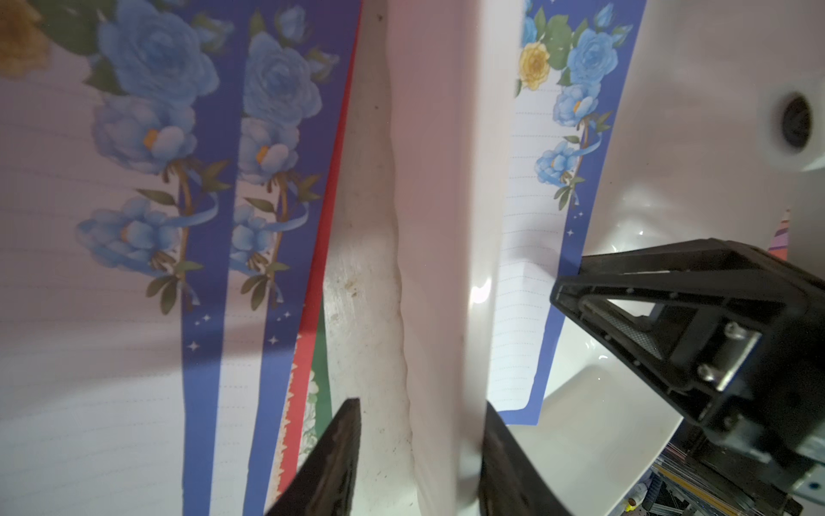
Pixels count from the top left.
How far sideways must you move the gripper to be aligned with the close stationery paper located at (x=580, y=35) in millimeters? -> right by 73
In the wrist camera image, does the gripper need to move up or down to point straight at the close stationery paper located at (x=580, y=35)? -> up
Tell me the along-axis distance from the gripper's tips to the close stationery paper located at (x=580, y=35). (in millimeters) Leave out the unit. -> 91
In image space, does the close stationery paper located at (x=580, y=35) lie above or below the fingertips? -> above
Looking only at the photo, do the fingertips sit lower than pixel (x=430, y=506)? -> no
